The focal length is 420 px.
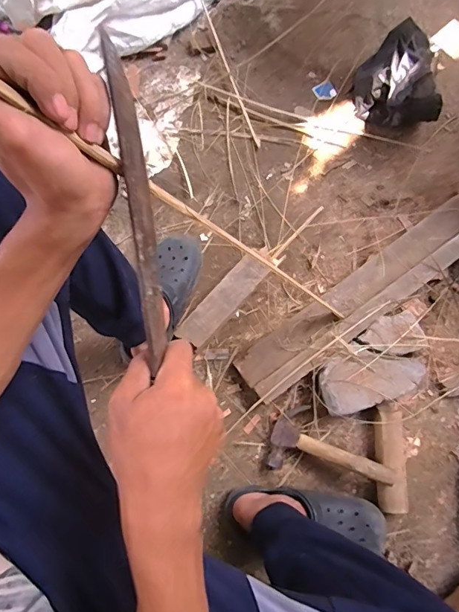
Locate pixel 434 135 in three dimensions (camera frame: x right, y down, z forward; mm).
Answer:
(428, -356, 880)

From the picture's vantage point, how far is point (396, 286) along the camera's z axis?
0.792m

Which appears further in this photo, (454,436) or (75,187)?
(454,436)

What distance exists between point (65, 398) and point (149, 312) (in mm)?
175

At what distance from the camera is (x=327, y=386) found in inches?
29.49

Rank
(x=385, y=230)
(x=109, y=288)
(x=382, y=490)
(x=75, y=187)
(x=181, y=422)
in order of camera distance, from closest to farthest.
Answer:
(x=75, y=187)
(x=181, y=422)
(x=109, y=288)
(x=382, y=490)
(x=385, y=230)

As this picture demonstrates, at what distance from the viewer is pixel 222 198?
35.53 inches

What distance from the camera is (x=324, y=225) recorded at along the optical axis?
2.841 ft

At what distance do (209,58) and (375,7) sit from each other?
396 millimetres

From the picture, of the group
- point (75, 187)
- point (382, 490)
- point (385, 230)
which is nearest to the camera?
point (75, 187)

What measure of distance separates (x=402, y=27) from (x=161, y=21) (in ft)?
1.660

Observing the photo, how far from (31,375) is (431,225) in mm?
760

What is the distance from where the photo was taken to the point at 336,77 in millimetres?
925

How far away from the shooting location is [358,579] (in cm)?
46.9

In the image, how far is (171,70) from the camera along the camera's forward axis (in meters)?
0.942

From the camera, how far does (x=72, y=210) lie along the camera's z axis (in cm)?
26.4

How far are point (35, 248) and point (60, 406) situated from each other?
0.642 ft

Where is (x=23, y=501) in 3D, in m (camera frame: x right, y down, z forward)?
(-0.200, 0.190, 0.401)

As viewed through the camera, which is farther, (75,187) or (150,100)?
(150,100)

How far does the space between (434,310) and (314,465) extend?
38.8cm

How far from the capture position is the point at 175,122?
36.08 inches

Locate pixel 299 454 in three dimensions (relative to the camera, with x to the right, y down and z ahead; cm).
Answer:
(13.1, 27.9, 78.7)

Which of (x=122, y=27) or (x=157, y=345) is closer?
(x=157, y=345)
